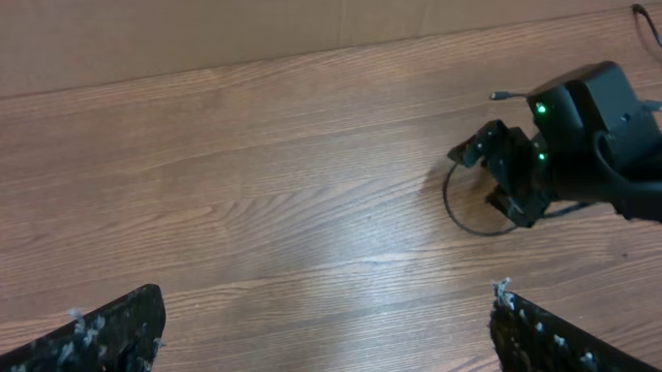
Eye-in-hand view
Give me the range from the camera to the surface at (211,220). I need it in centimeters. Return JSON.

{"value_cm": 52.5}

Find the depth of the surface at (547,189). I need it in centimeters. Return JSON.

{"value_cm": 34.1}

Depth estimate for the surface at (141,39), please. I need it in centimeters. Return JSON.

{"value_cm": 52.0}

If I drew a straight line from the surface at (601,95) to the surface at (141,39), how long would it be (centimeters)? Return JSON.

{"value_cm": 59.4}

Check which of the surface at (587,125) and the surface at (49,308) is farther from the camera. Return JSON.

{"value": "surface at (49,308)"}

